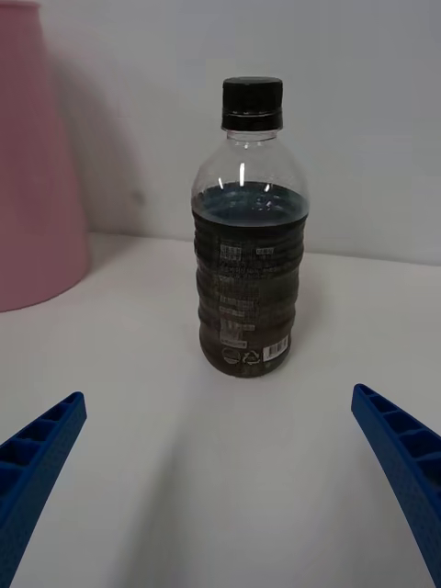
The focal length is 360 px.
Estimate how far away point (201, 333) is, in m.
0.259
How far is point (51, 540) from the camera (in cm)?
17.4
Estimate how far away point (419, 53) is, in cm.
29.1
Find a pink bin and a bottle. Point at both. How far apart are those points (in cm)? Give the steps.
Pink bin: pixel (43, 242), depth ≈ 30.8 cm
Bottle: pixel (250, 211), depth ≈ 18.6 cm
Gap in the image plane ≈ 16.6 cm
Depth gap = 30.8 − 18.6 = 12.2 cm
Total distance = √(gap in the image plane² + depth gap²) = √(16.6² + 12.2²) = 20.6 cm
